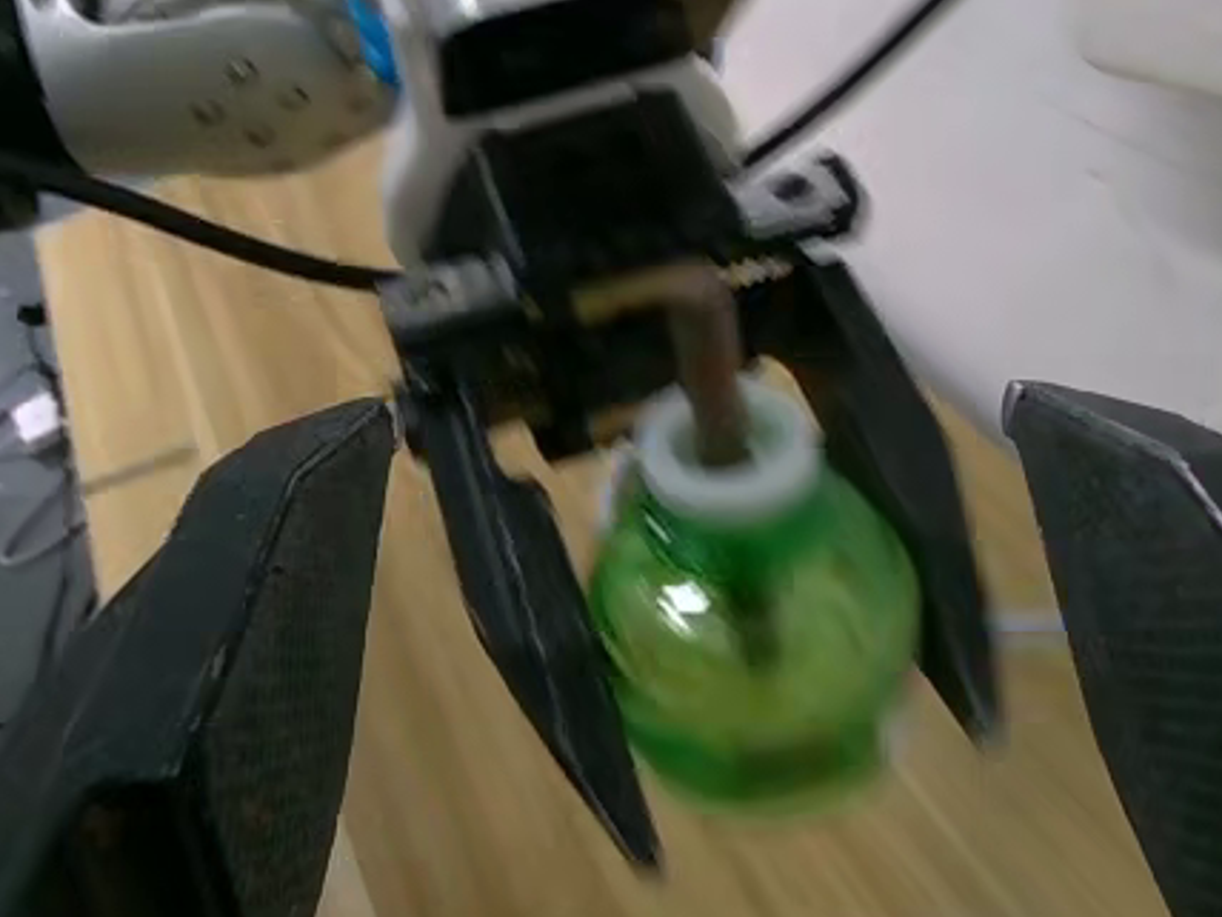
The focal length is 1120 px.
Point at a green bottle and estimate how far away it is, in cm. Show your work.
Pixel: (798, 632)
Edge pixels: (718, 470), (815, 805)
Size in pixels = √((815 - 718)² + (805 - 470)²) = 349 px
Physical size ≈ 4.6 cm
Depth = focal length · physical size / size in pixels = 1120 · 4.6 / 349 = 14.8 cm
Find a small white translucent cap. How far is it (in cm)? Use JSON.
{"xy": [740, 495], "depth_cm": 14.2}
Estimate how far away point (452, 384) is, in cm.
17.3
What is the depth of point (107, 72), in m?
0.214
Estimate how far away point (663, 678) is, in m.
0.142
